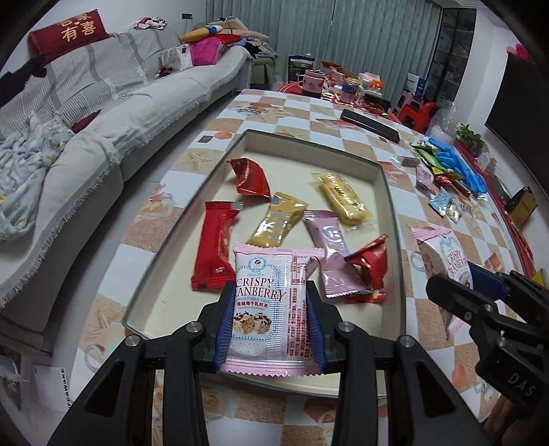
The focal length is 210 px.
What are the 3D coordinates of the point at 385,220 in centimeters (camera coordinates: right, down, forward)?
(13.5, -1.6, 21.9)

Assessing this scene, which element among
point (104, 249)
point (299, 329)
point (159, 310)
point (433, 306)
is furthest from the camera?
point (104, 249)

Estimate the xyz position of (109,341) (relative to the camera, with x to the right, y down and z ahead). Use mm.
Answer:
(-140, 93, 126)

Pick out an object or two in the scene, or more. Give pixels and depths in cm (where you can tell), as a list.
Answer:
- shallow grey tray (389, 192): 22.5 cm
- grey sofa (102, 113)

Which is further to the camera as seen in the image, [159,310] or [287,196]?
[287,196]

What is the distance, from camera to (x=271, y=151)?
0.293m

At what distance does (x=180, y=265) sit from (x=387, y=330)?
19.5 cm

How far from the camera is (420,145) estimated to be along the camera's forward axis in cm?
40.8

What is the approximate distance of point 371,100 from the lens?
84.4 cm

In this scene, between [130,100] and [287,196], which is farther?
[130,100]

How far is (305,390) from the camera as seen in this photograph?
125 millimetres

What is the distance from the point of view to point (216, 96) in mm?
1412

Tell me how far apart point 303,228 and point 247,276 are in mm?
119

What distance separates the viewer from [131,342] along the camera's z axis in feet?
0.203

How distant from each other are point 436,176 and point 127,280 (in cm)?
52.4

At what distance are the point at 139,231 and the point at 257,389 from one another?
7.59 inches

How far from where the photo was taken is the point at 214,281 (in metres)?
0.162

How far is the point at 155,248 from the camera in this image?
0.622 ft
